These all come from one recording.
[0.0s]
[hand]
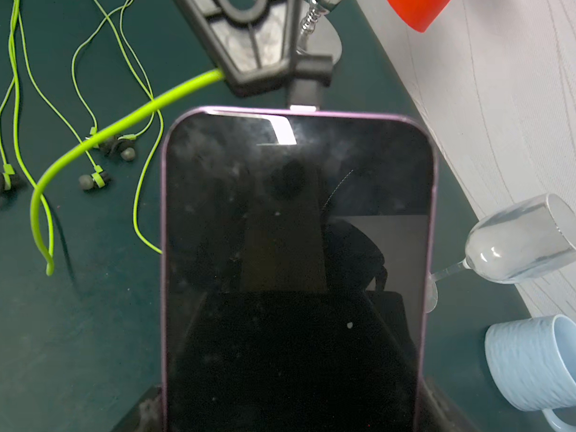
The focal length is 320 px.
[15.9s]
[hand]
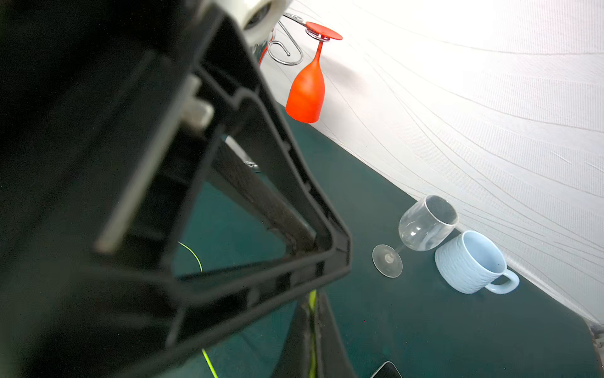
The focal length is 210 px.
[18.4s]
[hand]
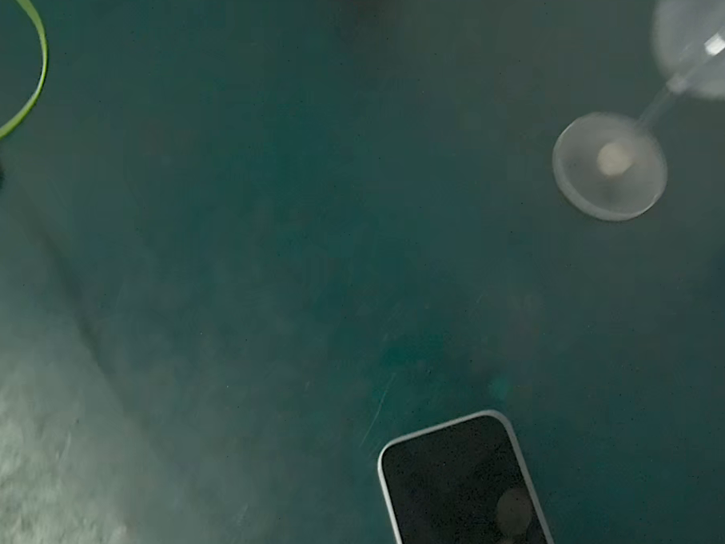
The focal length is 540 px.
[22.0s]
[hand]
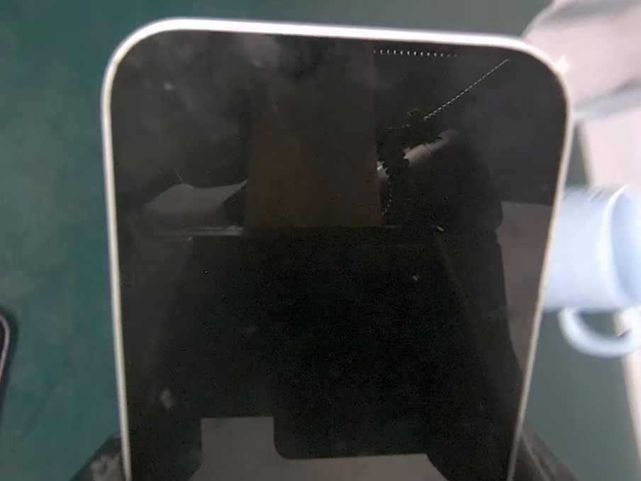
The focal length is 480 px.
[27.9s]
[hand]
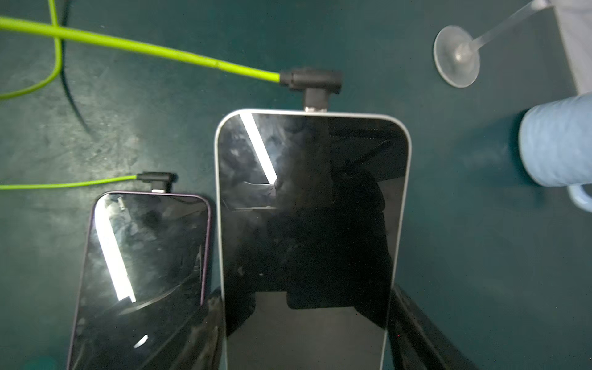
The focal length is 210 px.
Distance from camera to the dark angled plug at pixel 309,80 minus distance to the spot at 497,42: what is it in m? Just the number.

-0.207

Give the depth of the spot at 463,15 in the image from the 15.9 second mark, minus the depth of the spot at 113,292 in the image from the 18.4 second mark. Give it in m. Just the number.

0.086

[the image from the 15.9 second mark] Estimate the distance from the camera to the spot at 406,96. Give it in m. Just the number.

0.507

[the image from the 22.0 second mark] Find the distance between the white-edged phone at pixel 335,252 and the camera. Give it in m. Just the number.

0.077

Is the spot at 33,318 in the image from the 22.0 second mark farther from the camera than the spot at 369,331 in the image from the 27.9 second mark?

yes

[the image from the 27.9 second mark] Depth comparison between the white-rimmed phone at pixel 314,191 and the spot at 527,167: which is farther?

spot at 527,167

